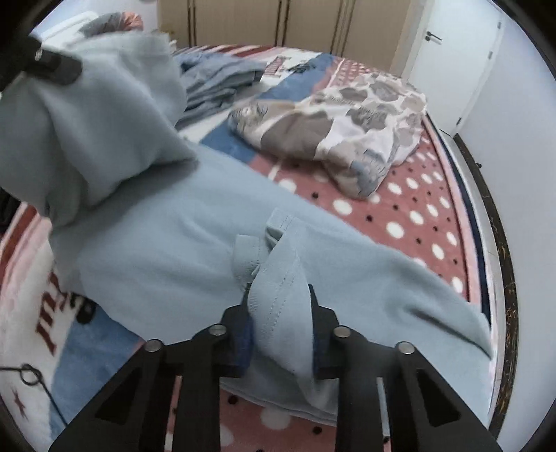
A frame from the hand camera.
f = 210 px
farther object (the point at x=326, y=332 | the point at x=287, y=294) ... point at x=287, y=294
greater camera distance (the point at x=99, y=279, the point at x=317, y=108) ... point at x=317, y=108
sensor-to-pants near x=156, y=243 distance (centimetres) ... 14
